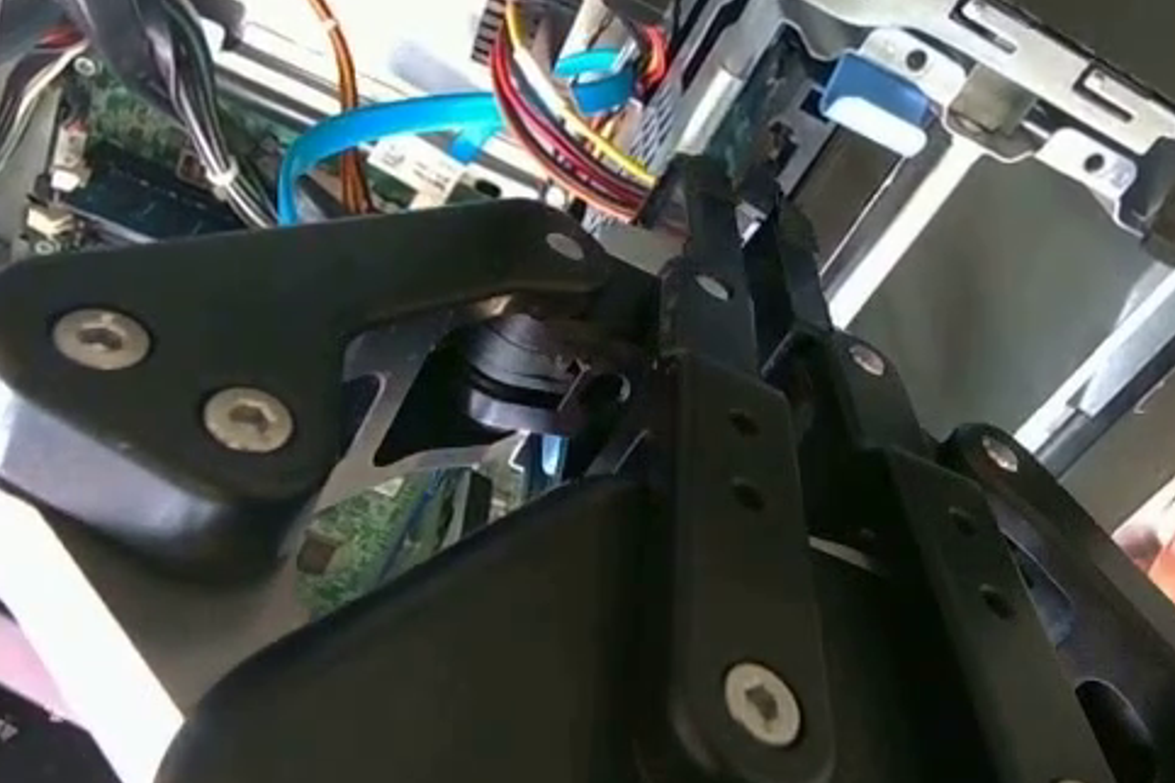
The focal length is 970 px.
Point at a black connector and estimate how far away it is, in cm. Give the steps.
Location: (551, 10)
Opposite edges: (484, 7), (567, 35)
Apparent span = sqrt((567 - 484)^2 + (35 - 7)^2) = 88 px
True span: about 1.5 cm
Depth = focal length * true span / apparent span = 970 * 1.5 / 88 = 16.5 cm
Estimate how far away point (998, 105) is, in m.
0.161
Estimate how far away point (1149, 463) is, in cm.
16.9
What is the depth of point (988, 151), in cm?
15.6
